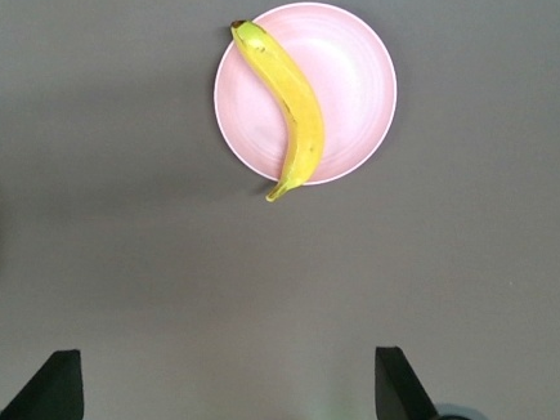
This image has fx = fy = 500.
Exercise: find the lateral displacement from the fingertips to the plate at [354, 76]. Right 12cm.
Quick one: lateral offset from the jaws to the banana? Right 4cm.
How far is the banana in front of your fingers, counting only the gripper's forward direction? 37cm.
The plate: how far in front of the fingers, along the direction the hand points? 40cm.
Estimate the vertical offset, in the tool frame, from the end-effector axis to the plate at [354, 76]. Up 12cm.
